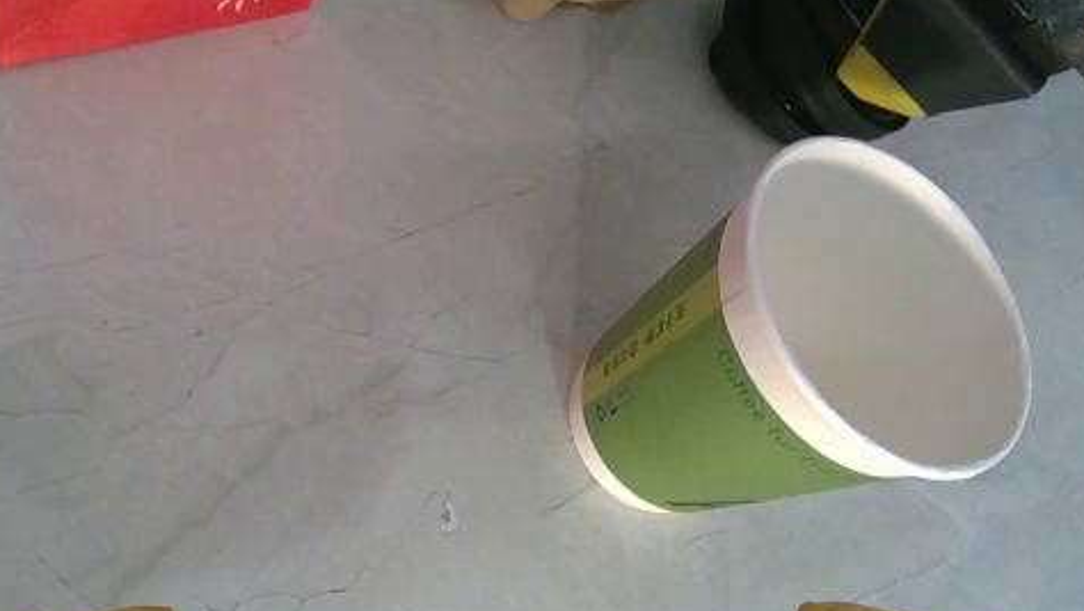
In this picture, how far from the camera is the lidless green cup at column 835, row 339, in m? 0.258 m
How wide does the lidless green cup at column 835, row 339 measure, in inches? 4.4 in
